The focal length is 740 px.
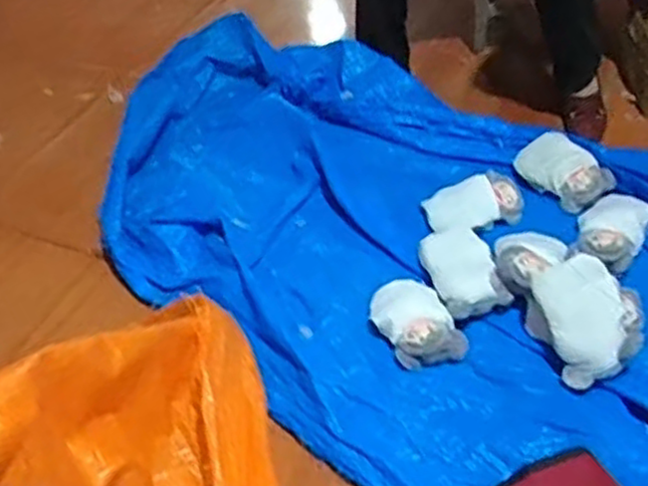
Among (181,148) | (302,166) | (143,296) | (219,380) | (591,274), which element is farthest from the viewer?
(181,148)

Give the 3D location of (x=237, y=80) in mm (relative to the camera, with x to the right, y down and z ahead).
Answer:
(-206, -387, 1765)

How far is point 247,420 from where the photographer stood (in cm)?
101.7

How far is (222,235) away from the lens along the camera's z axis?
1417mm

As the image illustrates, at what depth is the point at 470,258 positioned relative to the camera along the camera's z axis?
1.30 metres

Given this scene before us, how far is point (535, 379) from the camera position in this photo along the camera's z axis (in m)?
1.14

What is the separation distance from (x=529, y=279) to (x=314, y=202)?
0.49 m

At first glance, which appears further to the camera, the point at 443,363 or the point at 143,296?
the point at 143,296

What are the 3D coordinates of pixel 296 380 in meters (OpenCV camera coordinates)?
(-0.044, 0.218, 1.171)

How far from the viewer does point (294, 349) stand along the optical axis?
3.912ft

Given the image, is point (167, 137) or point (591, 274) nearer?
point (591, 274)

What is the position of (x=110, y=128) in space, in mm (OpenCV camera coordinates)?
(-502, -269, 1764)

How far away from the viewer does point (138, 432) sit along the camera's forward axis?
0.95 m

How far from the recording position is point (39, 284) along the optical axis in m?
1.45

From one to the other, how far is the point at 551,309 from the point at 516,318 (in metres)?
0.10

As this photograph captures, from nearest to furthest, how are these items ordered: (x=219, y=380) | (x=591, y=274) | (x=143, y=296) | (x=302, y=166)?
(x=219, y=380) < (x=591, y=274) < (x=143, y=296) < (x=302, y=166)

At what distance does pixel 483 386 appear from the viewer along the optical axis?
1160 millimetres

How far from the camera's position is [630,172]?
1408 millimetres

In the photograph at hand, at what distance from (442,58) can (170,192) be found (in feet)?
2.61

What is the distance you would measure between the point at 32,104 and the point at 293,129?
2.321 ft

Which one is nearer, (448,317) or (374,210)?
(448,317)

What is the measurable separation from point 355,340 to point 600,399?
396 mm

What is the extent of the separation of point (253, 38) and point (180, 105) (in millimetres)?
232
